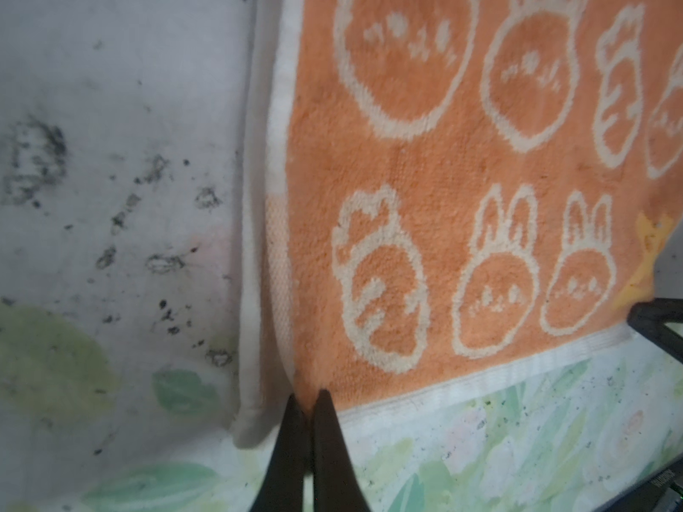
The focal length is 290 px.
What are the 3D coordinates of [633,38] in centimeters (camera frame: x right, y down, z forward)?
(12.2, -8.6, 13.3)

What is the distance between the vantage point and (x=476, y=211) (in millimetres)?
113

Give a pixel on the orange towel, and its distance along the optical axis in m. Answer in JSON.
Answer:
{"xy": [464, 199], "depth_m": 0.109}

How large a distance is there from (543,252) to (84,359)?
172 millimetres

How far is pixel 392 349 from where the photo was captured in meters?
0.113

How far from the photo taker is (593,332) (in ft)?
0.621

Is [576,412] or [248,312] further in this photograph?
[576,412]

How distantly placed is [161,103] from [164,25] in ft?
0.052

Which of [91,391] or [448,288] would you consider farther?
[448,288]

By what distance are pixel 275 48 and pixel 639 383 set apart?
13.55 inches

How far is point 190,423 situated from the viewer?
0.088 m

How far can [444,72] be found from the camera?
93 millimetres

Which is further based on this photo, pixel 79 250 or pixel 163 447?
pixel 163 447

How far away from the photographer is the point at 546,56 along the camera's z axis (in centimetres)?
11.1

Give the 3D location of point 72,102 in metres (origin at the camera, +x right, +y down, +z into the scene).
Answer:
(-0.060, -0.032, 0.056)

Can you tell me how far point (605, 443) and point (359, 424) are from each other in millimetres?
258

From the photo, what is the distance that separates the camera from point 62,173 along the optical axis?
5.8 centimetres

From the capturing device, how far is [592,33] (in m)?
0.120
